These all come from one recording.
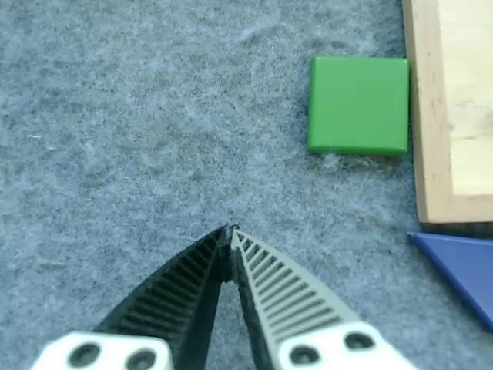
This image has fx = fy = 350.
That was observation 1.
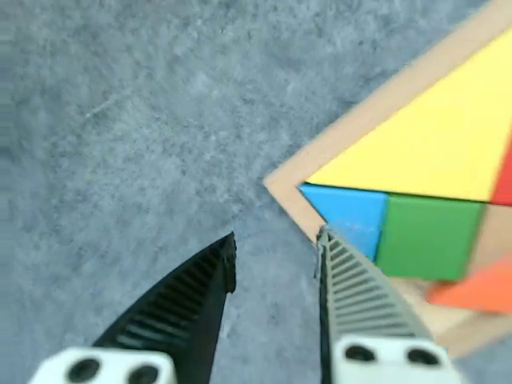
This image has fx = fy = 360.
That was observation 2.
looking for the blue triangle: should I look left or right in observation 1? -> Right
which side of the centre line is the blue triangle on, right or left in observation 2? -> Right
